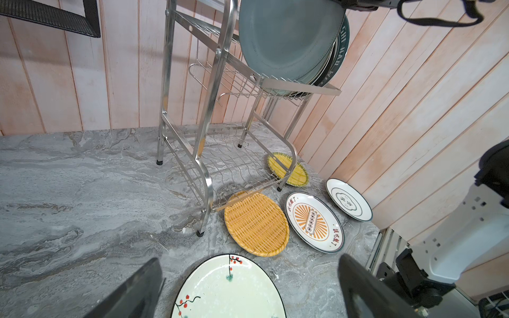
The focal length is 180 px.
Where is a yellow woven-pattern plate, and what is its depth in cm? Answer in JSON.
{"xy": [255, 219], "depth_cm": 47.2}
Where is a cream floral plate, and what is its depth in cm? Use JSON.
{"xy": [228, 288], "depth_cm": 33.8}
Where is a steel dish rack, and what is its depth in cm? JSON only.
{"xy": [214, 156], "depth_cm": 61.2}
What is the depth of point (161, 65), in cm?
53.8
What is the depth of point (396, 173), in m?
0.67
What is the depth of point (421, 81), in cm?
58.5
